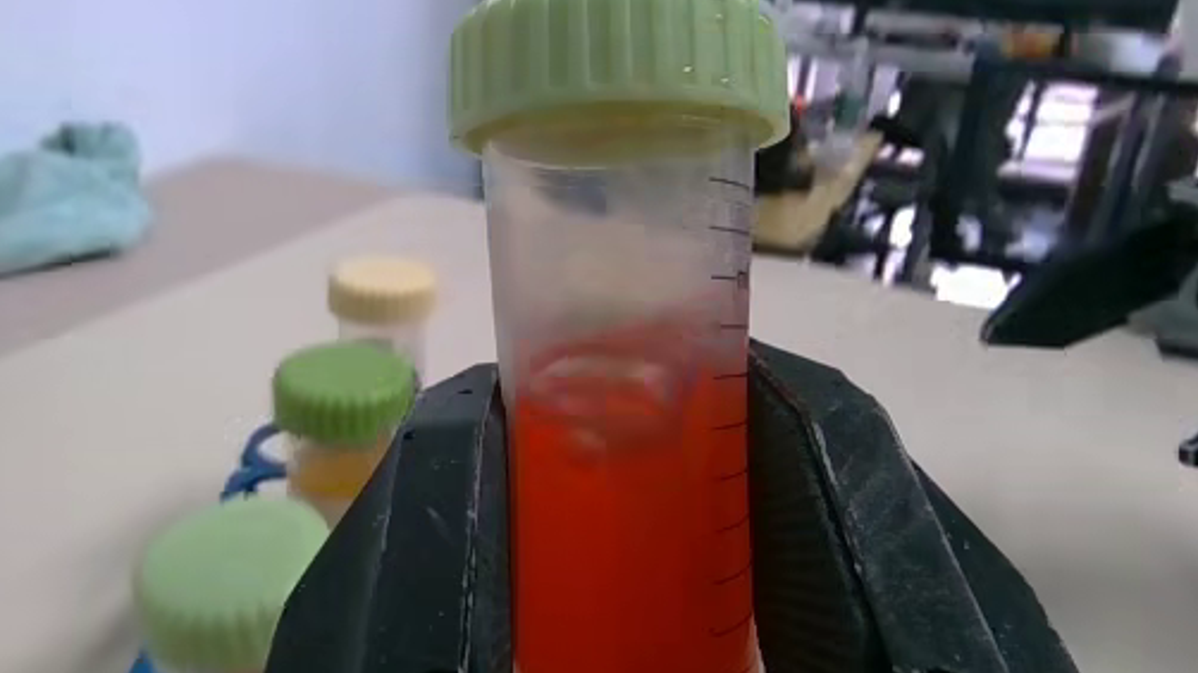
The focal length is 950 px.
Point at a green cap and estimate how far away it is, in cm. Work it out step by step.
Location: (213, 581)
Edges: (175, 666), (258, 497)
Size in pixels = √((258 − 175)² + (666 − 497)²) = 188 px
True size ≈ 3.1 cm
Depth = focal length × true size / size in pixels = 950 × 3.1 / 188 = 15.7 cm
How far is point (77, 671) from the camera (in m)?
0.287
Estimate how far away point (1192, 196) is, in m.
0.295
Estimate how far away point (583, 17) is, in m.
0.077
